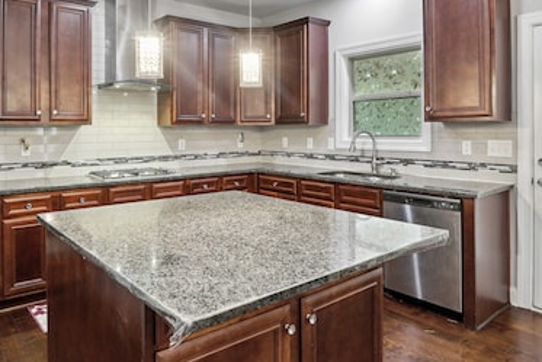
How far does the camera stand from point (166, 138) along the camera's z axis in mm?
4683

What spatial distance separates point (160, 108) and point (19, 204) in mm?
1780

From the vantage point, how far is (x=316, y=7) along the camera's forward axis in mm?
4774

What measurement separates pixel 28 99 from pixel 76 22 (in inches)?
31.7

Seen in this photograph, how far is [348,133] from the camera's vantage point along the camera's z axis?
4585mm

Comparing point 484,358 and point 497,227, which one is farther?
point 497,227

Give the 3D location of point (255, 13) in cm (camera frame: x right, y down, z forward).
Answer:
(-21, -216, 533)

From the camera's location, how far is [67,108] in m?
3.63

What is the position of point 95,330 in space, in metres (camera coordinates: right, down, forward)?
(-0.64, 0.54, 1.56)

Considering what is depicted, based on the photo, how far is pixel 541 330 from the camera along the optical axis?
300 centimetres

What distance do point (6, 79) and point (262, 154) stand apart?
10.1 ft

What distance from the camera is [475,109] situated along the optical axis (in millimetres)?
3170

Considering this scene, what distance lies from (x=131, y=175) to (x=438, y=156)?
2779mm

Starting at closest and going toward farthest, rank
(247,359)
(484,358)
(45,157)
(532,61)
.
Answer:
(247,359) → (484,358) → (532,61) → (45,157)

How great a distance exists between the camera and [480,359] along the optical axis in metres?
2.61

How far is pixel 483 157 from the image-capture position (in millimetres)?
3484

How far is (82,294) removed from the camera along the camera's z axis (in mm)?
1668

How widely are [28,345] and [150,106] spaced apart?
256cm

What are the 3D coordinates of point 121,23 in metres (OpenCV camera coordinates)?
(-1.43, -1.50, 3.92)

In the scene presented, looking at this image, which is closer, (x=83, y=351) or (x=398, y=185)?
(x=83, y=351)

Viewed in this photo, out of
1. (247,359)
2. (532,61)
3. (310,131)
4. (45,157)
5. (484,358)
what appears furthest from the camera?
(310,131)

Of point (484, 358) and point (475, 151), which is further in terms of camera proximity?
point (475, 151)

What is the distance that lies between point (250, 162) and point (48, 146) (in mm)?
2417
